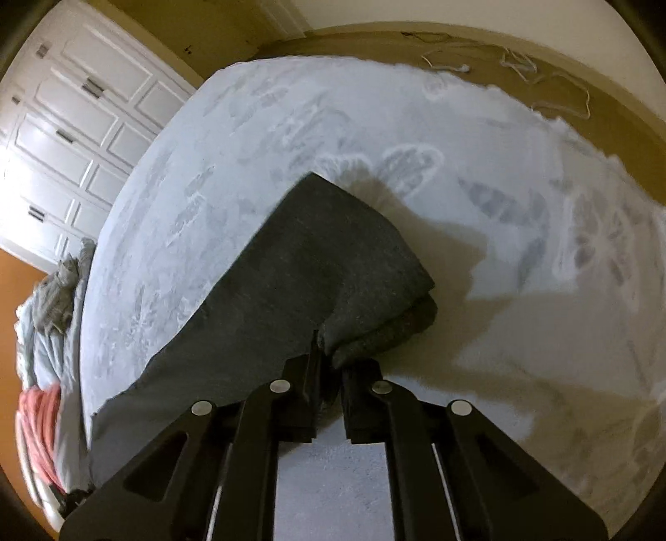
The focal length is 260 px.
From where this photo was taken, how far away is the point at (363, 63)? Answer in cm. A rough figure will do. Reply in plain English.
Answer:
The estimated depth of the point at (363, 63) from the camera is 22cm.
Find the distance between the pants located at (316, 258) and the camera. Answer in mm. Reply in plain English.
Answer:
The distance between the lens and the pants located at (316, 258) is 135mm.
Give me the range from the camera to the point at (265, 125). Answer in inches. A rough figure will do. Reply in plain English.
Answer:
The z-distance from the camera to the point at (265, 125) is 10in.
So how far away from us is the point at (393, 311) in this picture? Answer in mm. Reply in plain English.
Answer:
From the viewpoint of this photo, the point at (393, 311) is 102mm away.
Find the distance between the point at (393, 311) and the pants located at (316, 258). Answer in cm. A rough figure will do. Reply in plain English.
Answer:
Going straight from the point at (393, 311) to the pants located at (316, 258) covers 5cm.
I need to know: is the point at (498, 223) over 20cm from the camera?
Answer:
no
